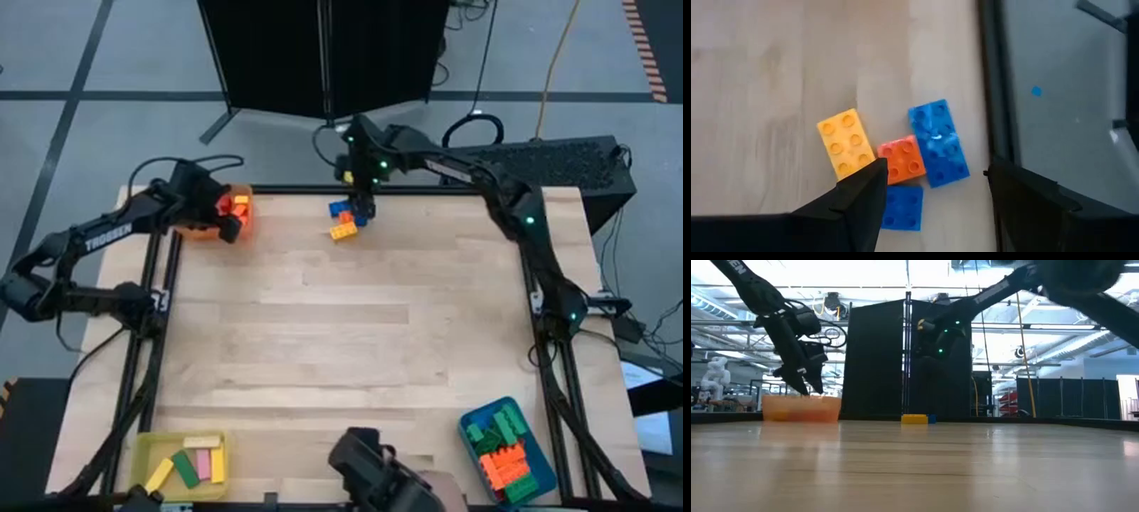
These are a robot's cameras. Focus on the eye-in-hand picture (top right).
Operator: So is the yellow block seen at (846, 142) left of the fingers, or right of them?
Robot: Left for the yellow block seen at (846, 142).
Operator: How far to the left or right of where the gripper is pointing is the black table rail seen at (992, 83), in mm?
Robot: Maybe 53mm to the right.
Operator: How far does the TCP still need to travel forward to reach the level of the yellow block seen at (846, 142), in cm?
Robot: 5.8cm in the pointing direction.
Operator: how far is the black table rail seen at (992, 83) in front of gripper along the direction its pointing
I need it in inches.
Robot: About 3.7in along the axis.
